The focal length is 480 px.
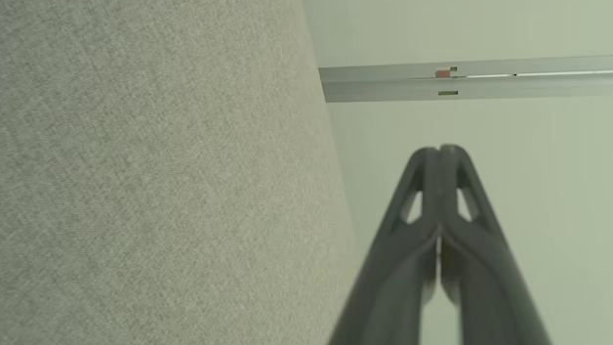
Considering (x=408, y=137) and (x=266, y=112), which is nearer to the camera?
(x=266, y=112)

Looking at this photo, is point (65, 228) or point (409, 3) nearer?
point (65, 228)

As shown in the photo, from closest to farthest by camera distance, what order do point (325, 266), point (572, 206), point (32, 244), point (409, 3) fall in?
1. point (32, 244)
2. point (325, 266)
3. point (409, 3)
4. point (572, 206)

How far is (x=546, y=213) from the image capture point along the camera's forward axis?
0.881 metres

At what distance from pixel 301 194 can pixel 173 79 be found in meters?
0.187

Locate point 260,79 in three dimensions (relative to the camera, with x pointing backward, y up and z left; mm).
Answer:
(-344, 66, 31)

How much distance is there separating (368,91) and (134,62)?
640 millimetres

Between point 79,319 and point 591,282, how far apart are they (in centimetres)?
105.0

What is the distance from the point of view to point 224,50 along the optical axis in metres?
0.302

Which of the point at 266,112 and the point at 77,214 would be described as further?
the point at 266,112

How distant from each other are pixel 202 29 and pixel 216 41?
0.014 meters

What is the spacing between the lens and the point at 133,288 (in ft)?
0.782

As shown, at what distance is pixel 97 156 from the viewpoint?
21.5 cm

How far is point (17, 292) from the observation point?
189mm

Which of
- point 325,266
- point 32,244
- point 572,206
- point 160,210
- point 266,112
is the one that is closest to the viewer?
point 32,244

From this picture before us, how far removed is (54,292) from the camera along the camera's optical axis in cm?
20.2

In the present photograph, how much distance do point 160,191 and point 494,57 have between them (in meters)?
0.635

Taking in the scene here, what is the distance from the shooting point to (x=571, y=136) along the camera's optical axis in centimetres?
76.3

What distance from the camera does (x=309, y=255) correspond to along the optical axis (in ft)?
1.437

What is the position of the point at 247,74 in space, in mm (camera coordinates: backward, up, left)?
(-328, 66, 37)

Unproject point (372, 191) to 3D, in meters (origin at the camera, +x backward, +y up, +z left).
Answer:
(-0.980, -0.038, -0.137)

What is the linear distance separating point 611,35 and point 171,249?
2.275 feet

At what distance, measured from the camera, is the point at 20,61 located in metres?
0.184
